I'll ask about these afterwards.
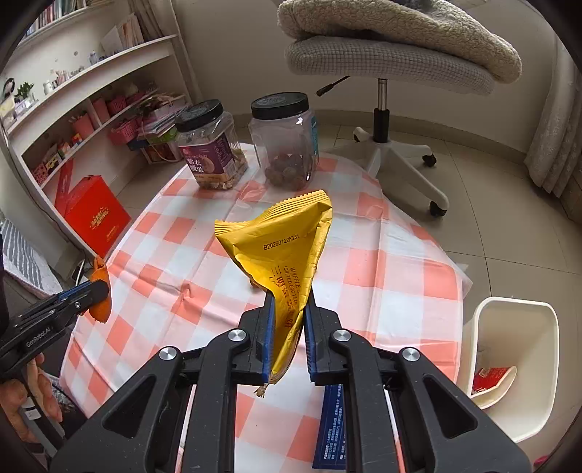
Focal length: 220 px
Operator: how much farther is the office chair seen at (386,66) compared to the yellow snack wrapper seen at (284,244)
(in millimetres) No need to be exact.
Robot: 157 millimeters.
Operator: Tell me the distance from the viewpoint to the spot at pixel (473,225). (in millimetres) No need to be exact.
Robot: 583 millimeters.
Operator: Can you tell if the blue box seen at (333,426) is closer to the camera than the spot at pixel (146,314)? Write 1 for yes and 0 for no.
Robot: 1
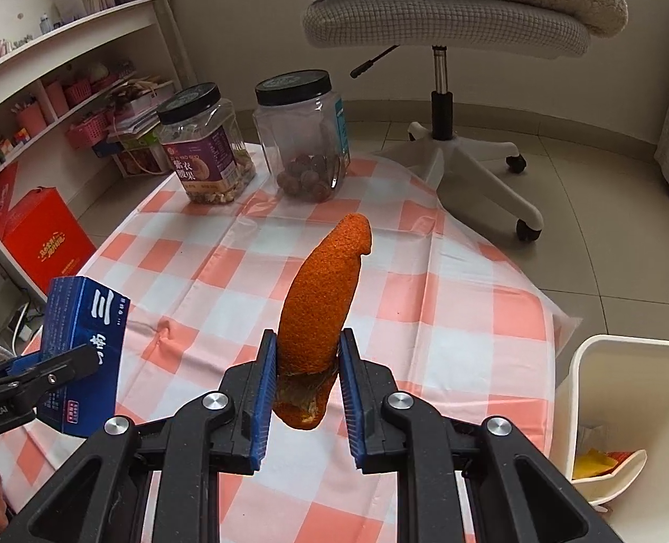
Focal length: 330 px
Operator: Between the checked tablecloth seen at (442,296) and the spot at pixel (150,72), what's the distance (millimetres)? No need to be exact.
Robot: 1492 millimeters.
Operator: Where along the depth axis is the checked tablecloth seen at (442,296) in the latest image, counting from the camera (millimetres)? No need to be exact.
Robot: 292 millimeters.
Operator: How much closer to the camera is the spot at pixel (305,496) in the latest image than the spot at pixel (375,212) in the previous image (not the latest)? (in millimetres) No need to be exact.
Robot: 134 millimeters.
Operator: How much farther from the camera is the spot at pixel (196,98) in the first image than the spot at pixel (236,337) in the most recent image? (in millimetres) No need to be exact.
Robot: 745 millimeters.
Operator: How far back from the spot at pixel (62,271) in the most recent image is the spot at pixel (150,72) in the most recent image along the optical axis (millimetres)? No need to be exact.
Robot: 294 millimeters.
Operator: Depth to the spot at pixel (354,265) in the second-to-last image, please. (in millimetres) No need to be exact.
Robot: 285 millimeters.
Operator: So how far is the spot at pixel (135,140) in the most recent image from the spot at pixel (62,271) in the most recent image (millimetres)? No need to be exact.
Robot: 592 millimeters.
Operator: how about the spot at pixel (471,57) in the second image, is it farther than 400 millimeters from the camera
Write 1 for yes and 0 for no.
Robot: 1
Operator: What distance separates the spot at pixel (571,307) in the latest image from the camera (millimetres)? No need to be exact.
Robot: 533 millimeters.
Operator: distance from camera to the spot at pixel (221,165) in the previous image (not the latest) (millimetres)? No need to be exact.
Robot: 382 millimeters.
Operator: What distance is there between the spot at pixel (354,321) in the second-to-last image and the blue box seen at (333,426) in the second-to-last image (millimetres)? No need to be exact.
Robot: 125 millimeters.
